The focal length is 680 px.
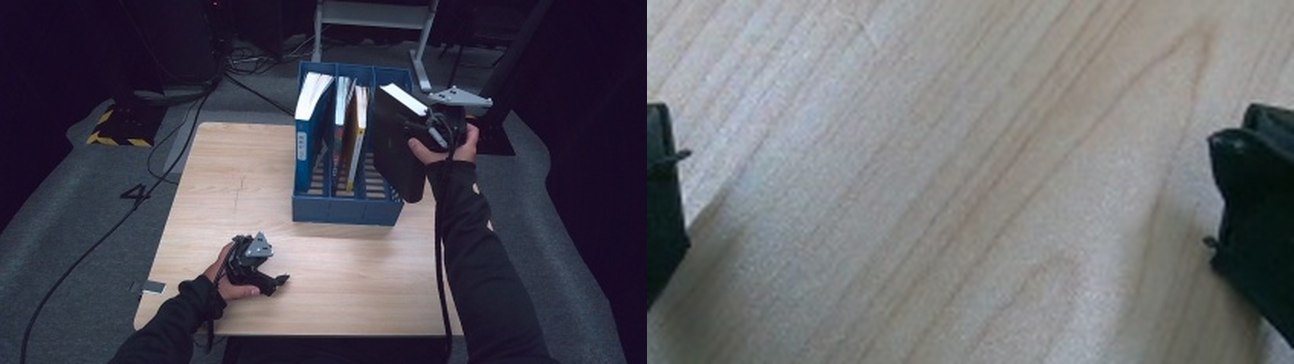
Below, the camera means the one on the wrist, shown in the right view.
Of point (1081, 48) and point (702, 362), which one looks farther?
point (1081, 48)

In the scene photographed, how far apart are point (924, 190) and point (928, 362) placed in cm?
2.6

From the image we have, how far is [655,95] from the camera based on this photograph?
0.350 ft

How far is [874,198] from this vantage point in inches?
4.08

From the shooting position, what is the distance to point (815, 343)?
95mm

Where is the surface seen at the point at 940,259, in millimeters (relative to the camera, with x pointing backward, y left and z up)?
(-101, 5, -11)

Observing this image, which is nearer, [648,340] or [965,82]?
[648,340]

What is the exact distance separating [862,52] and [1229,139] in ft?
0.194

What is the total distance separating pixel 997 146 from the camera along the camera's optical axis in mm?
109

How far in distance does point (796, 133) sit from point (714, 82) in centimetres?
1.7

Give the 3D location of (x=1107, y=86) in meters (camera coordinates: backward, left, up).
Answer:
(-0.115, -0.022, 0.016)

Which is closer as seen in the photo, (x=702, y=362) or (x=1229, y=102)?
(x=702, y=362)

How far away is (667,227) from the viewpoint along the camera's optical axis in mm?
86

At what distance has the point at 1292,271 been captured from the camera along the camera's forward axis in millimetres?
74

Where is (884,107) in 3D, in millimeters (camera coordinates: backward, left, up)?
(-110, 14, 12)

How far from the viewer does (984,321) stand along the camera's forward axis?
0.322 feet

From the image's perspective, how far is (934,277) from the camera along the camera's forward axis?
0.100 m

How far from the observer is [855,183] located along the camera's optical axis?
104 millimetres

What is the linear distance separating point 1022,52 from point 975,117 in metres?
0.015
